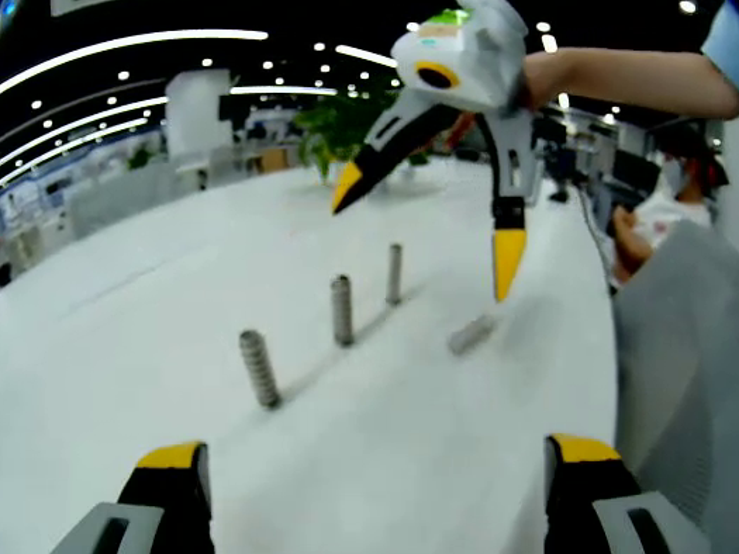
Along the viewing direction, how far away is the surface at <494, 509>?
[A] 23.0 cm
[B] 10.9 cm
B
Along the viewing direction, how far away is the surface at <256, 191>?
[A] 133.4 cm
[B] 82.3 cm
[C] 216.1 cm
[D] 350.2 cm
B
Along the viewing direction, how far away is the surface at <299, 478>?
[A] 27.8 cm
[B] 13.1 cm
B
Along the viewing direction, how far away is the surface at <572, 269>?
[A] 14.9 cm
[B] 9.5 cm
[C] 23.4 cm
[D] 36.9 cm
D
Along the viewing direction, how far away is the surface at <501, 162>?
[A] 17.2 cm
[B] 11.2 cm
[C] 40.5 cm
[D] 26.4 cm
A
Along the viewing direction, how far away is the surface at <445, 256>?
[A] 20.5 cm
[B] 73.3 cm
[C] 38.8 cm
C
